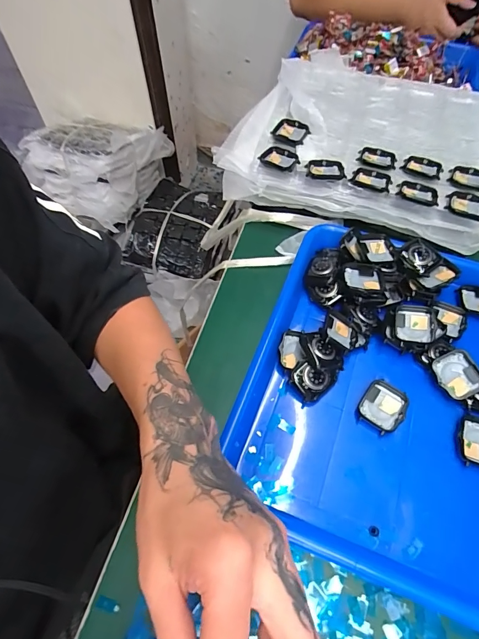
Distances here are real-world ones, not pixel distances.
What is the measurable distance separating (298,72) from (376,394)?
0.504 meters

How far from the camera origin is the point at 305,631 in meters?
0.160

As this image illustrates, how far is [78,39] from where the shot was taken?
109.3cm

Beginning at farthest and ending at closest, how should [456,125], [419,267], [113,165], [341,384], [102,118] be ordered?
[102,118], [113,165], [456,125], [419,267], [341,384]

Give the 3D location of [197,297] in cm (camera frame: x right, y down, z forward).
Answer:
(-12.8, -6.9, 112.7)

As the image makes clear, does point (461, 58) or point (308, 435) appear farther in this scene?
point (461, 58)

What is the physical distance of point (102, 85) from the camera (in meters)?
1.173

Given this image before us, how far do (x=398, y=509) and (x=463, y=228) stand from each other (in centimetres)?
31.2

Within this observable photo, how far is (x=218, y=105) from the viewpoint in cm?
139.3

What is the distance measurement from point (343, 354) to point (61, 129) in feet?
3.762

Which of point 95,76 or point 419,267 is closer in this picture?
point 419,267

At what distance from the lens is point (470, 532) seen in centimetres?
29.0

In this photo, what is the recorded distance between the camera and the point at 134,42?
1.068 metres

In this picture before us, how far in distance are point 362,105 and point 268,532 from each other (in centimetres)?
56.6

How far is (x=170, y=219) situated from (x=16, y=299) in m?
0.975

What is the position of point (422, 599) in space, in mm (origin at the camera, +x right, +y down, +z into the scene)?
(128, 195, 254)

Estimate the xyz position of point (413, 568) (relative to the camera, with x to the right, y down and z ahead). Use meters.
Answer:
(0.133, 0.190, 0.279)

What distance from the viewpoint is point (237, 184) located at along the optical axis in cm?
47.2

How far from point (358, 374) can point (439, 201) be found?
0.230 m

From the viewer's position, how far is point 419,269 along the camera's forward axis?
395 mm

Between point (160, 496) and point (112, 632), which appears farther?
point (112, 632)

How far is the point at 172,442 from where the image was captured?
0.222 meters

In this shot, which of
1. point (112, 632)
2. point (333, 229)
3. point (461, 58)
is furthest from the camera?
point (461, 58)
